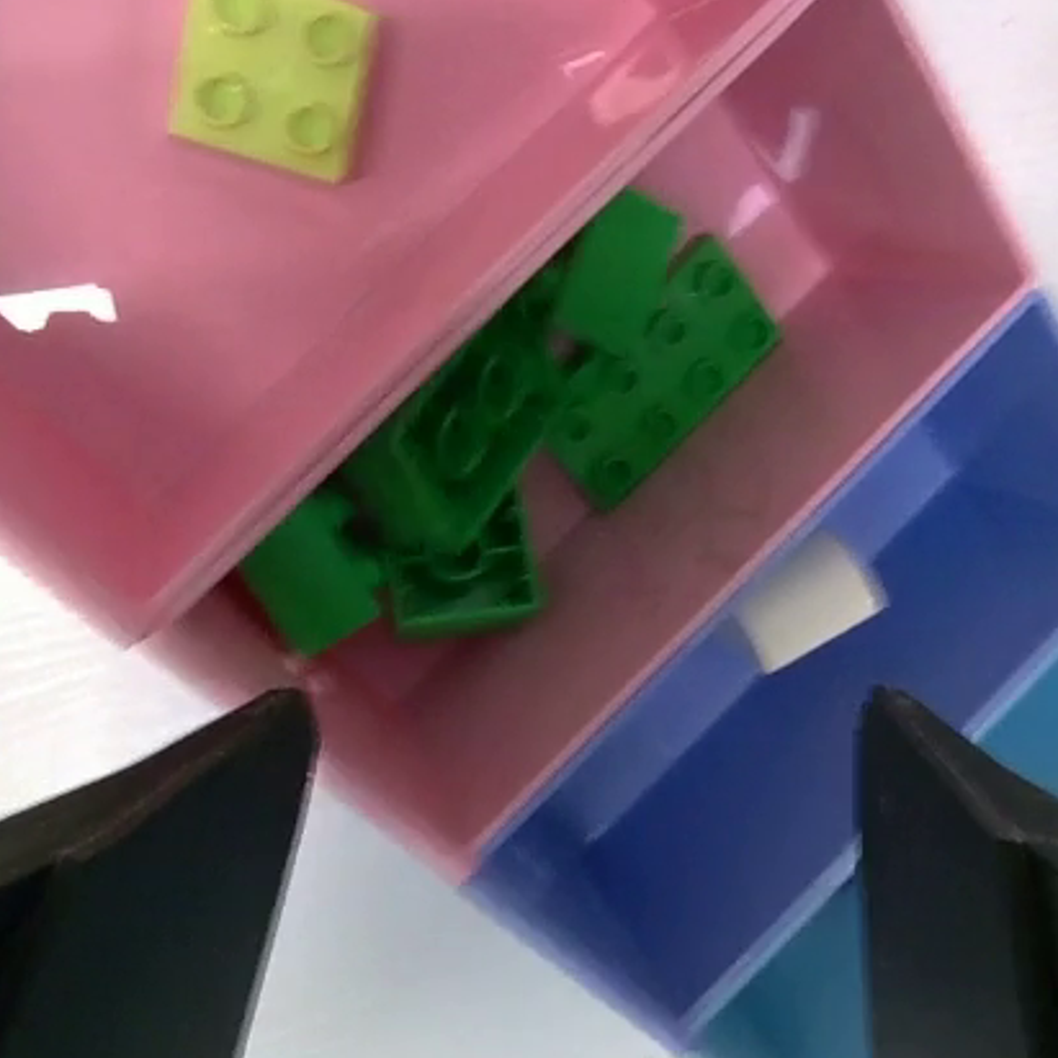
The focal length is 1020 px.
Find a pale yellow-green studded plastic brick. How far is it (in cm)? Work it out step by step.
Position in the image: (279, 55)
Endpoints: (180, 58), (363, 90)
Size in the image = sqrt((363 - 180)^2 + (90 - 58)^2) = 186 px
True size: about 3.2 cm
Depth = focal length * true size / size in the image = 1020 * 3.2 / 186 = 17.5 cm
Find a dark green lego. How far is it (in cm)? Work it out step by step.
Position in the image: (631, 410)
Endpoints: (567, 467), (747, 283)
Size in the image = sqrt((747 - 567)^2 + (467 - 283)^2) = 257 px
True size: about 6.0 cm
Depth = focal length * true size / size in the image = 1020 * 6.0 / 257 = 23.8 cm
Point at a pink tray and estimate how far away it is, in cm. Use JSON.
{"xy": [135, 449], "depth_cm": 21.1}
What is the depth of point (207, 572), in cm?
16.0
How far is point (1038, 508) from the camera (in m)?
0.266
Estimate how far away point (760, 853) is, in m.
0.247
